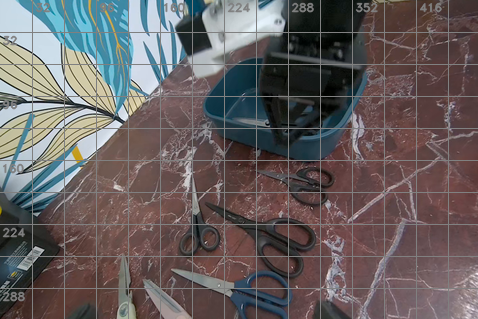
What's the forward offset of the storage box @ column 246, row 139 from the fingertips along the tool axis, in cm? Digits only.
32.1

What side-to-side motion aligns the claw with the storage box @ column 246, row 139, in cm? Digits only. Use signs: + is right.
+7.2

